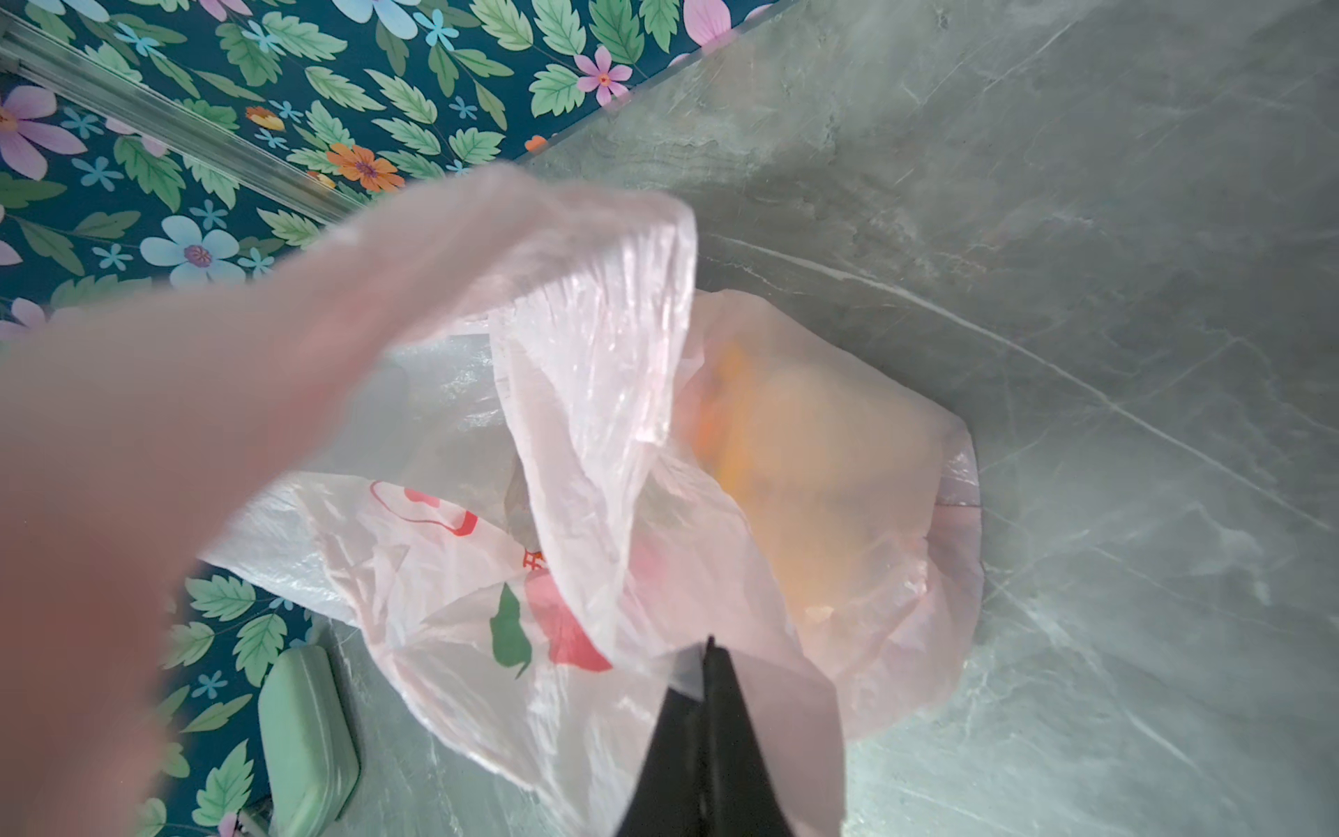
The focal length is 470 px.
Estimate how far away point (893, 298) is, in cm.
28.1
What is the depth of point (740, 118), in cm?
38.1
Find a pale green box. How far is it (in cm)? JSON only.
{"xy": [307, 731], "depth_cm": 45.6}
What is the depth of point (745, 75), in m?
0.389
